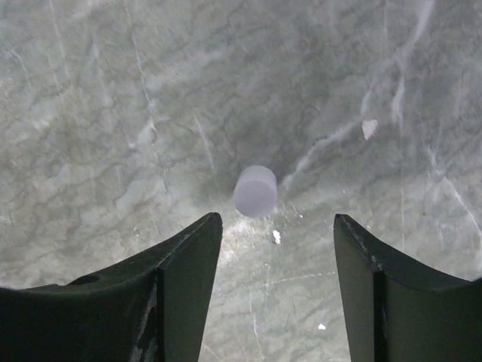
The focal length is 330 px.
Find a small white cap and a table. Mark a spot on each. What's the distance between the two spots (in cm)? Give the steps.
Small white cap: pixel (255, 191), depth ≈ 14.9 cm
Table: pixel (116, 90), depth ≈ 15.0 cm
Gap in the image plane ≈ 8.0 cm
Depth gap = 15.0 - 14.9 = 0.1 cm
Distance = sqrt(gap in the image plane^2 + depth gap^2) = sqrt(8.0^2 + 0.1^2) = 8.0 cm
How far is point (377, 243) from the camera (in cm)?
10.4
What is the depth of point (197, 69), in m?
0.149
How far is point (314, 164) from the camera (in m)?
0.166
